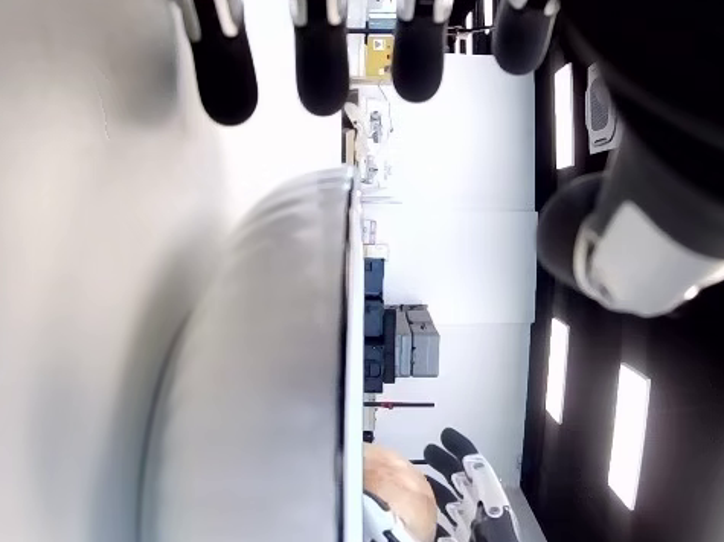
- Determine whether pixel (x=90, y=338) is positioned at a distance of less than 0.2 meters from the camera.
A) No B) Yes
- B
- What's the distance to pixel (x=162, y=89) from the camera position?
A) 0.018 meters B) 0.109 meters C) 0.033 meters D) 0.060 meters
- B
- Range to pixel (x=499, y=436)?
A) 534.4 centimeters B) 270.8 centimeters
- A
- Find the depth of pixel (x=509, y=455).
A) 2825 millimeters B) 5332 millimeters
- B
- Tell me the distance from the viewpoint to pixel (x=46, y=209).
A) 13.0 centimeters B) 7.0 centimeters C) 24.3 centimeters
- B
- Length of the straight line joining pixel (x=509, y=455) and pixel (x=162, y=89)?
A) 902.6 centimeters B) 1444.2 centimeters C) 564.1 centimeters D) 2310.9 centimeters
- C
